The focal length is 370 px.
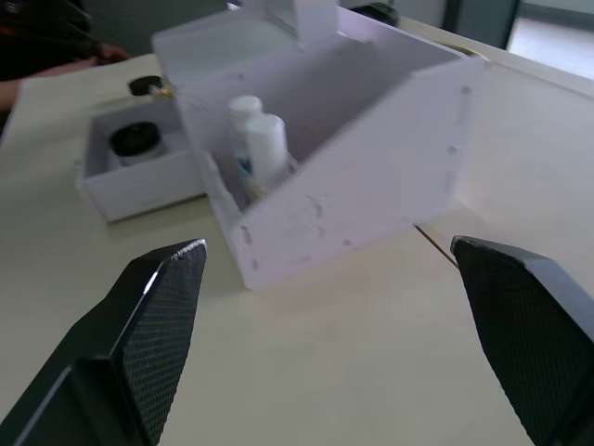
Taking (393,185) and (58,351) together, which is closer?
(58,351)

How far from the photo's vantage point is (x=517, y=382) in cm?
7.3

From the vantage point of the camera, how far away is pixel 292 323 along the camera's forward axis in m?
0.254

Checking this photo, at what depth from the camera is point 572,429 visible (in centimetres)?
6.1

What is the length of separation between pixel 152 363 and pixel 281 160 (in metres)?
0.179

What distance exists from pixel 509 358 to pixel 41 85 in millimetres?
845

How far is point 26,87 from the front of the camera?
0.674 m

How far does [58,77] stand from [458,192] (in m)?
0.754

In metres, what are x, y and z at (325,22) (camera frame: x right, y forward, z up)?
(0.023, 0.293, 0.159)

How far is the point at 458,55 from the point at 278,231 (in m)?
0.169

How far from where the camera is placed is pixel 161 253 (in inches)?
3.08

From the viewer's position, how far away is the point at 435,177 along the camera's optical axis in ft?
0.936

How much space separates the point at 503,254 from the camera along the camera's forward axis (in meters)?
0.079

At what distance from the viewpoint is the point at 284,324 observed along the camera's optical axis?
0.253m

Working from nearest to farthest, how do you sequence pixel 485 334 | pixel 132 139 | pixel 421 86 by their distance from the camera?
pixel 485 334
pixel 421 86
pixel 132 139

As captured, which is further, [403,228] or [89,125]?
[89,125]

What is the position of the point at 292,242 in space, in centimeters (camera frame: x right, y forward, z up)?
(-0.3, 26.4, -1.7)

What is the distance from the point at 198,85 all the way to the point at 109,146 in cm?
19.7

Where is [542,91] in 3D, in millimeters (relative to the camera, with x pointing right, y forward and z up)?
(319, 467, 166)

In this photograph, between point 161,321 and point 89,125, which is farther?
point 89,125

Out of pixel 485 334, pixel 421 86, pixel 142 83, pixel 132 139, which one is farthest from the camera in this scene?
pixel 142 83

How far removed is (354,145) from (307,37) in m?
0.121

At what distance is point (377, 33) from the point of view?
1.036 feet
